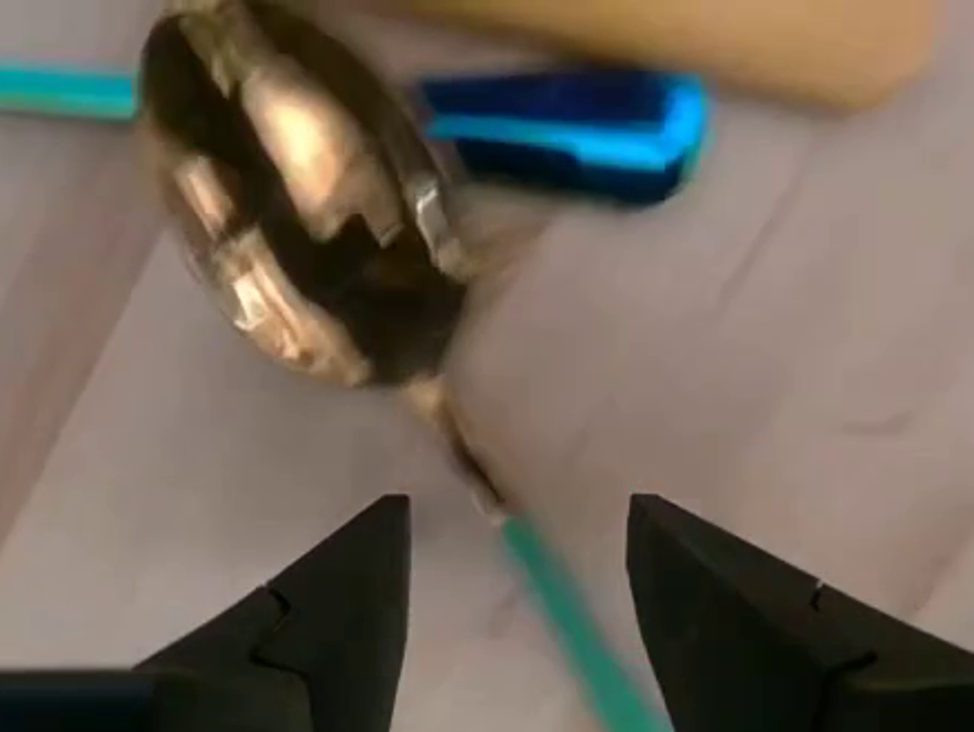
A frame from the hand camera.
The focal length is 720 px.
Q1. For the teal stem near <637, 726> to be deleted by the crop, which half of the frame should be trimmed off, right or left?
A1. right

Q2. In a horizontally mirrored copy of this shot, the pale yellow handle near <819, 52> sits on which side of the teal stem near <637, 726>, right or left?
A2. left

